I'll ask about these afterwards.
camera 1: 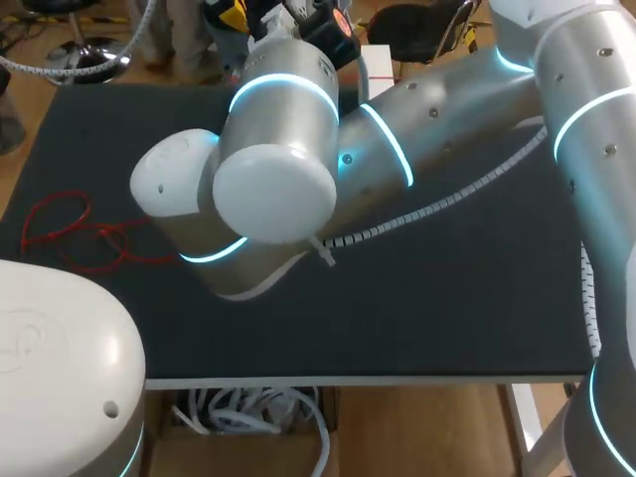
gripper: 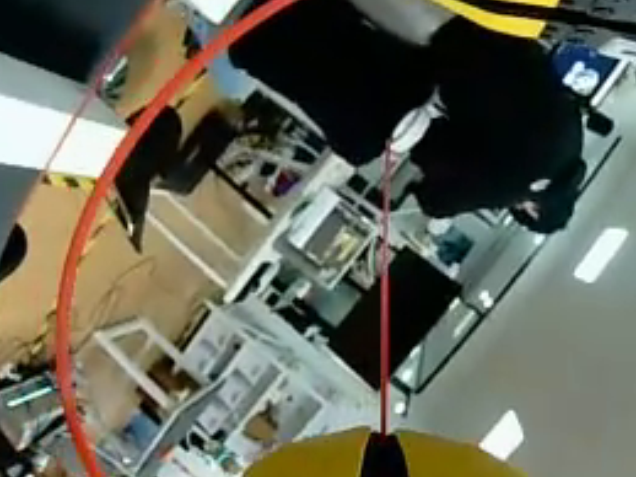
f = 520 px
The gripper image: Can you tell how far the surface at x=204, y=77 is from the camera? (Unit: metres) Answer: 2.2
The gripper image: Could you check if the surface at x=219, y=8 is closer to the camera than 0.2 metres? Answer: Nope
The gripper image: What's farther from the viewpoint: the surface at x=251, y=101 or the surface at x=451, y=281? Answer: surface at x=251, y=101
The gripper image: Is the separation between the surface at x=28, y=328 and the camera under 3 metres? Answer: Yep
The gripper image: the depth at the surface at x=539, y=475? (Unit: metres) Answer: 2.7
